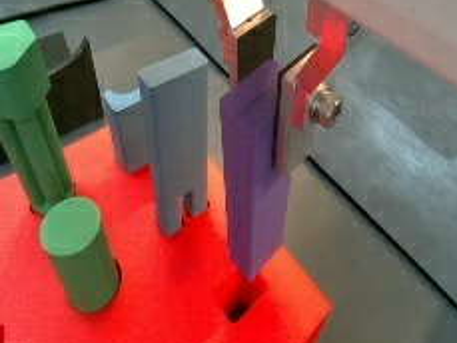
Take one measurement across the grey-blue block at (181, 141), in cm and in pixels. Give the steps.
Actual size ≈ 4.0 cm
Endpoints: (149, 145), (207, 138)
Size in pixels = √((207 - 149)² + (145 - 138)²) = 58 px
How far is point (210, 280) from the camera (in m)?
0.23
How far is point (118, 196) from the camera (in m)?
0.26
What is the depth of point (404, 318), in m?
0.28
